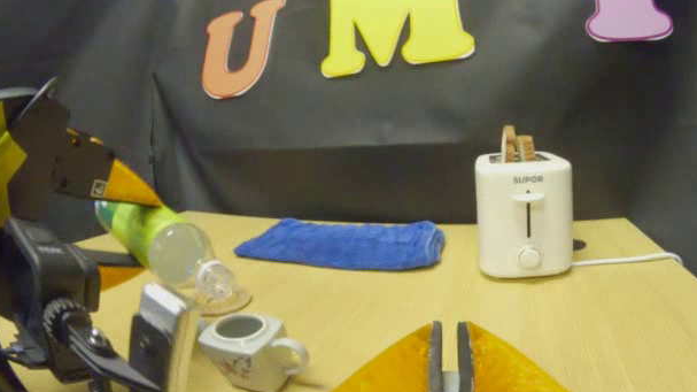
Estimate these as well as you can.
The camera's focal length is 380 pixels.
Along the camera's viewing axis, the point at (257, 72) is 88.4 cm out.
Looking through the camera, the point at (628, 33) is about 39.2 cm away.
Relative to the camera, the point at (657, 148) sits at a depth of 43.8 cm.
